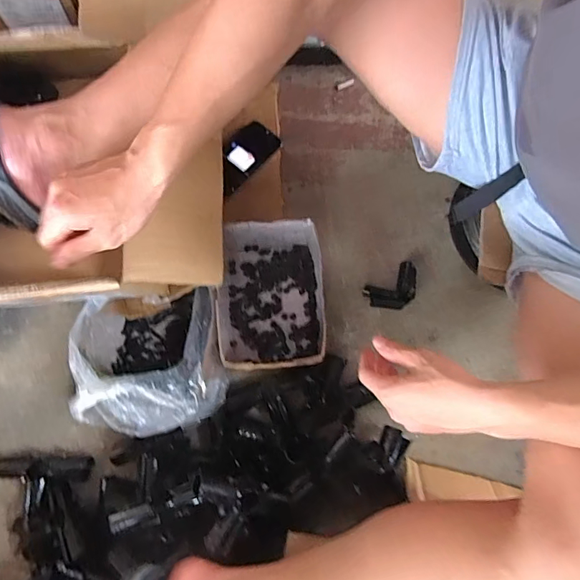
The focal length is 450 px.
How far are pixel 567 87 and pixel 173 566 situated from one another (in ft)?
1.974

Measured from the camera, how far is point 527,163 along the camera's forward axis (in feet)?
1.434

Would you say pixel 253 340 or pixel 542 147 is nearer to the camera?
pixel 542 147

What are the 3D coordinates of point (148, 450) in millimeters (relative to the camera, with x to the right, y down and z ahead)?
(-191, 217, 603)

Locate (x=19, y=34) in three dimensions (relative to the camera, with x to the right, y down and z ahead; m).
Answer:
(-0.274, -0.260, 0.452)

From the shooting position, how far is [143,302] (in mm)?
669

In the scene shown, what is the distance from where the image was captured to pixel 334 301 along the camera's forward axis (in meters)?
0.714

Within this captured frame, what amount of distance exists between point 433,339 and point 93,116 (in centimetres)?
56.0

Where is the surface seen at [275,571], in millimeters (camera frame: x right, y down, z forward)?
(-15, 295, 467)

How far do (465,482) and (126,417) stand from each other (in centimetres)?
46.5

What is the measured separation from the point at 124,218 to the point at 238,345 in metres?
0.323

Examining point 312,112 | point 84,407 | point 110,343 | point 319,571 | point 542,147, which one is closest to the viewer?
point 542,147

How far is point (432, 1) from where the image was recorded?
465 mm

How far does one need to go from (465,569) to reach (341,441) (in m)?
0.232

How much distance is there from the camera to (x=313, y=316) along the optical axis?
70.3 cm

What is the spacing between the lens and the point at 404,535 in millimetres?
444

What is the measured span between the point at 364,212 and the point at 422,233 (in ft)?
0.339

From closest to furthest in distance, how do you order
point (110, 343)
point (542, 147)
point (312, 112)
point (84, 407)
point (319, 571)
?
point (542, 147), point (319, 571), point (84, 407), point (110, 343), point (312, 112)

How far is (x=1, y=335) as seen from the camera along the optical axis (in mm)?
704

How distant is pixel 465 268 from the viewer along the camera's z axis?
735 mm

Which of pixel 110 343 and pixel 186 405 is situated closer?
pixel 186 405

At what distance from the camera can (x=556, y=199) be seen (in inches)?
16.48

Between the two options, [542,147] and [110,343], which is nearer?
[542,147]
